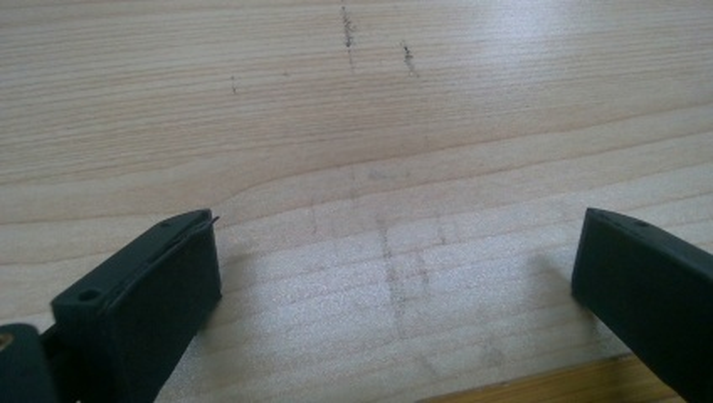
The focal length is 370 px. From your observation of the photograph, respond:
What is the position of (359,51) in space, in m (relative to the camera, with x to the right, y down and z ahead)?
(0.001, -0.058, 0.140)

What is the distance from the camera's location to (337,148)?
0.400ft

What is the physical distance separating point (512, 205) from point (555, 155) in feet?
0.083

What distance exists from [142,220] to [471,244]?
0.329 ft

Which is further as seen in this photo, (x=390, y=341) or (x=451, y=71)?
(x=451, y=71)

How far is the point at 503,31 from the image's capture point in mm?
144

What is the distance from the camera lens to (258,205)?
0.114 m

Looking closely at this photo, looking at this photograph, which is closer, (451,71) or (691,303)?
(691,303)

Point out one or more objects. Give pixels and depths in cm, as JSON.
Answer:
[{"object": "table", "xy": [353, 101], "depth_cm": 13.0}]

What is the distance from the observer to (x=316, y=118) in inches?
4.99

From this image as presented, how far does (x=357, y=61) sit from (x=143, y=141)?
0.081 m

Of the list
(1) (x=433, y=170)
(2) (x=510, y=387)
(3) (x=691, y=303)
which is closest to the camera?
(3) (x=691, y=303)

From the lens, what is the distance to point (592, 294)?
0.083 metres

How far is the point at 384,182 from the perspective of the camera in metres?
0.117

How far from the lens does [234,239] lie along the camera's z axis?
0.109 meters

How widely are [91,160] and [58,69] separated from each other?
1.85 inches

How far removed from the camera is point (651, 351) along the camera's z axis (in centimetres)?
7.0

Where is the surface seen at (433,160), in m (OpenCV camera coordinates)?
(0.025, -0.014, 0.120)
